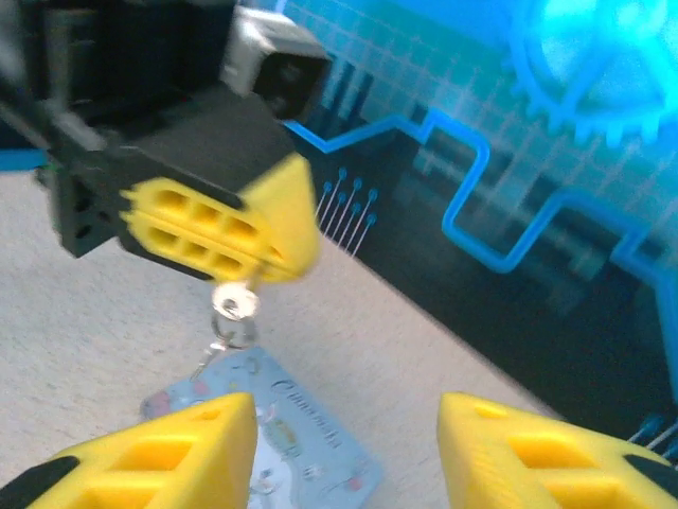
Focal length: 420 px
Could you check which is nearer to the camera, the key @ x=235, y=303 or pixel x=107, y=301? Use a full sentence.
Between the key @ x=235, y=303 and pixel x=107, y=301, the one that comes first in depth is the key @ x=235, y=303.

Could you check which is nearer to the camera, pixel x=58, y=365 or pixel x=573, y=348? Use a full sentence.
Between pixel x=58, y=365 and pixel x=573, y=348, the one that comes first in depth is pixel x=58, y=365.

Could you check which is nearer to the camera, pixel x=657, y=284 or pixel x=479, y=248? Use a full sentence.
Between pixel x=657, y=284 and pixel x=479, y=248, the one that comes first in depth is pixel x=657, y=284.

